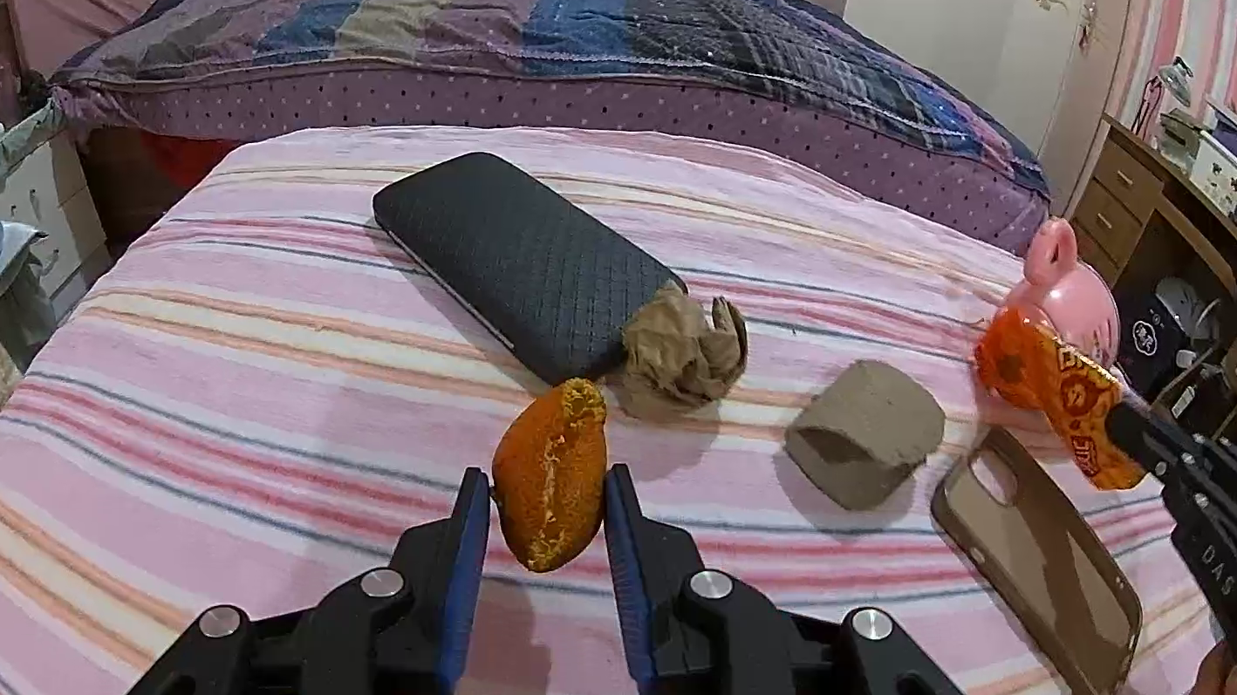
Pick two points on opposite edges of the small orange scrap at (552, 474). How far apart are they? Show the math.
True size ≈ 2.4 cm
Edges: (492, 476), (604, 474)
Apparent size = √((604 - 492)² + (476 - 474)²) = 112 px
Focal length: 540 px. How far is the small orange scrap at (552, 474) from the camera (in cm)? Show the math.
Depth = focal length × true size / apparent size = 540 × 2.4 / 112 = 11.6 cm
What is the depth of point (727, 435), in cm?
19.4
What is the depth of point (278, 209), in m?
0.275
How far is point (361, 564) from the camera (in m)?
0.149
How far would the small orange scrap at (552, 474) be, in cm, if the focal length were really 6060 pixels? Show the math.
Depth = focal length × true size / apparent size = 6060 × 2.4 / 112 = 129.9 cm
